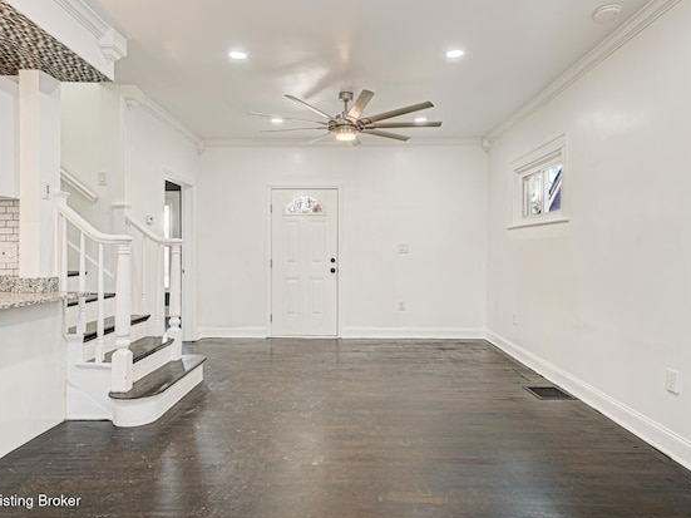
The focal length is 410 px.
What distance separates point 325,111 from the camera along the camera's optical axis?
443 cm

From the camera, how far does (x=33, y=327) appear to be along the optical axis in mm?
2585

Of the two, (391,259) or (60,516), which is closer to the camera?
(60,516)

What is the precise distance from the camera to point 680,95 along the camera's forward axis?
2346mm

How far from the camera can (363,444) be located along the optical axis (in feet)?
8.28

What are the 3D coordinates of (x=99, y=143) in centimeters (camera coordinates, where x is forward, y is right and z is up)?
(371, -224, 105)

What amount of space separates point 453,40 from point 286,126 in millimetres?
2432

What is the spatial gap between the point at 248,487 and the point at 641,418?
2.45 metres

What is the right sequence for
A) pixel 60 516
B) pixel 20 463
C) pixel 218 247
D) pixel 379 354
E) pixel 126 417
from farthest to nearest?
pixel 218 247 > pixel 379 354 > pixel 126 417 > pixel 20 463 > pixel 60 516

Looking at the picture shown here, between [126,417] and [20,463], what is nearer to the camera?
[20,463]

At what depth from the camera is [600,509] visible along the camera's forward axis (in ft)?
6.25

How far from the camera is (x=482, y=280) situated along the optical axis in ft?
18.4

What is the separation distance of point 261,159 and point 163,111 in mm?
1479

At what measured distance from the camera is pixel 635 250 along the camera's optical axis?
271cm

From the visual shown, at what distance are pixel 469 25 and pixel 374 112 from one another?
1790 mm

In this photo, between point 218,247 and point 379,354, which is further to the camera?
point 218,247

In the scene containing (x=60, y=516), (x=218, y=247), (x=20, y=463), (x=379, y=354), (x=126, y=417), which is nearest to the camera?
(x=60, y=516)

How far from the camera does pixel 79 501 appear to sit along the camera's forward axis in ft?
6.33

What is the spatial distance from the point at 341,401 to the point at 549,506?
1.64 metres

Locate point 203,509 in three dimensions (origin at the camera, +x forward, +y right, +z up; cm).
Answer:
(188, -65, -115)

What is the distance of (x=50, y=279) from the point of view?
2.74 m

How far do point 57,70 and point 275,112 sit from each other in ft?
6.81

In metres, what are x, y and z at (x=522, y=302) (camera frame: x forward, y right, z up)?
(4.50, 1.94, -0.48)
